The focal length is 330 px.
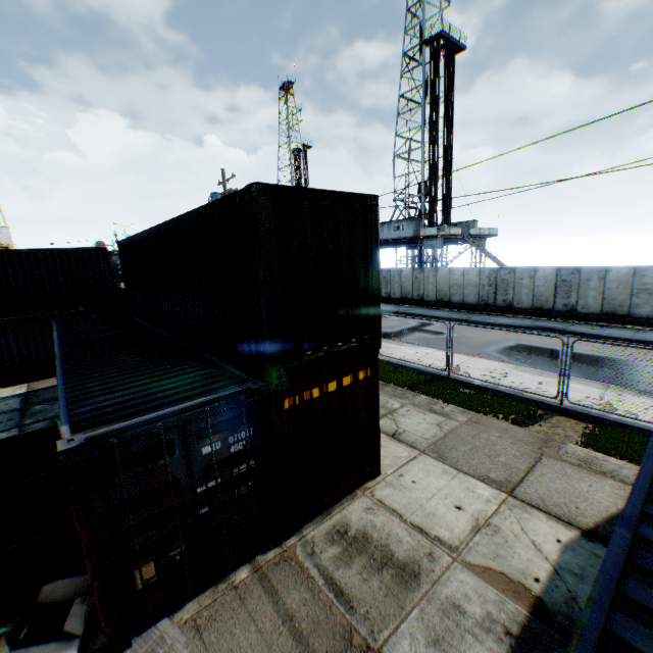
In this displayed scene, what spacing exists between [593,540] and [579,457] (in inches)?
103

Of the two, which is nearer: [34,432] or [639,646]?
[639,646]

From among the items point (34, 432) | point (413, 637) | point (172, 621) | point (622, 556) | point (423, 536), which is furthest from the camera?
point (34, 432)

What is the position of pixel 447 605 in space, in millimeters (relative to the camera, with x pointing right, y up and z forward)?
(1718, -3966, 4641)

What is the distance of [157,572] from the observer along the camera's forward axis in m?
4.51

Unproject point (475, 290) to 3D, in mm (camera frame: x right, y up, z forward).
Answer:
(11510, 2789, 25141)

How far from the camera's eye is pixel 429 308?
28.0m

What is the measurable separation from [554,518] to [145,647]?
22.4 ft

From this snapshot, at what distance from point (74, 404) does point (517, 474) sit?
864 centimetres

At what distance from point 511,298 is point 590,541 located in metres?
20.6

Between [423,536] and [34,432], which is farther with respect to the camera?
[34,432]

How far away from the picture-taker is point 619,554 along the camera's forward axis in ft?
6.73

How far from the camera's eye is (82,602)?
14.5 feet

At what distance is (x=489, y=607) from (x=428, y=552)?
107cm

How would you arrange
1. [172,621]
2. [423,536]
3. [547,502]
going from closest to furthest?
1. [172,621]
2. [423,536]
3. [547,502]

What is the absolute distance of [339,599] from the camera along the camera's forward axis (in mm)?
4805

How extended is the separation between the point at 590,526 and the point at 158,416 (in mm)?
7420

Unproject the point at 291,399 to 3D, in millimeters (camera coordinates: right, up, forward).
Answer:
(-601, -1245, 5574)

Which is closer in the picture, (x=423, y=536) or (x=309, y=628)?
(x=309, y=628)

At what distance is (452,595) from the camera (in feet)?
15.7

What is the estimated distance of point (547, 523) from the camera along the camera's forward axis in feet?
19.3

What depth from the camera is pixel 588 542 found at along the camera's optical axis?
5.49 meters

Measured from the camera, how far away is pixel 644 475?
271 cm
